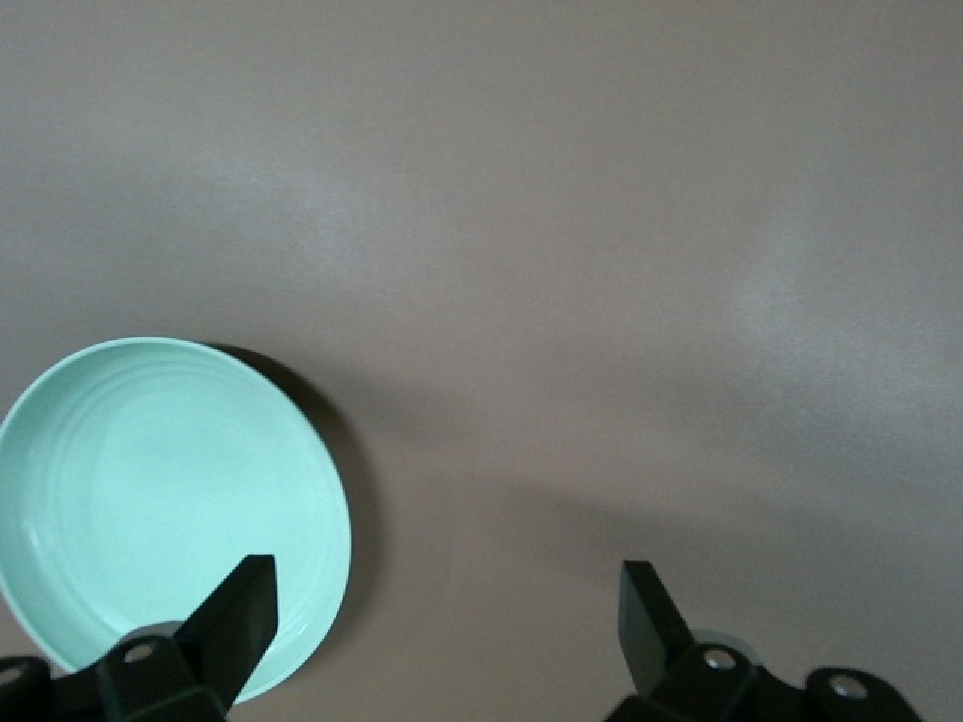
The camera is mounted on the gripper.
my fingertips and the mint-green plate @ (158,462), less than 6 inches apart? Nope
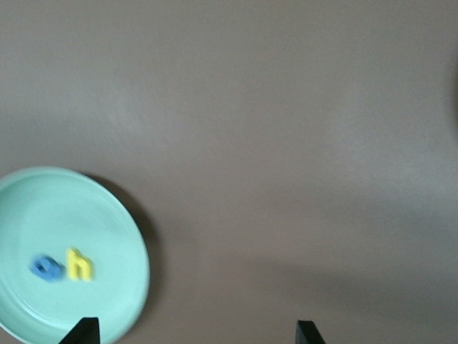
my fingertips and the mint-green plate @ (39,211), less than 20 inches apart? Yep
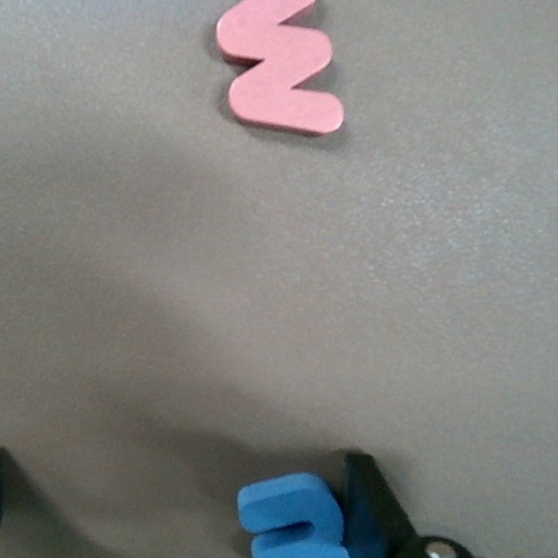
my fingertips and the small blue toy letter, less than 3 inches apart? Yep
